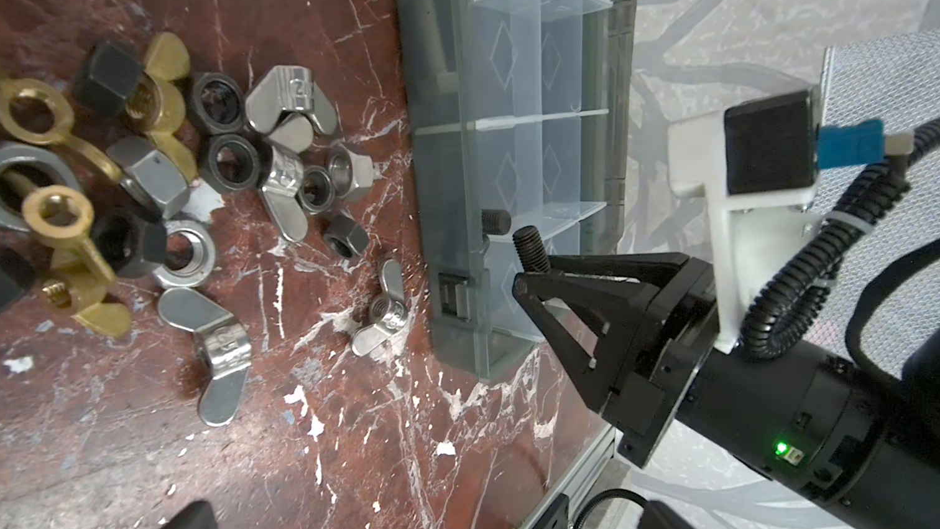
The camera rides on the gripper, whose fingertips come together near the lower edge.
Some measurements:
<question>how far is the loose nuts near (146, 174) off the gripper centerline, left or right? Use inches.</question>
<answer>That's 3.6 inches to the left.</answer>
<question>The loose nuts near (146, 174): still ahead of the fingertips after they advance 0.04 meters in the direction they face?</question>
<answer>yes</answer>
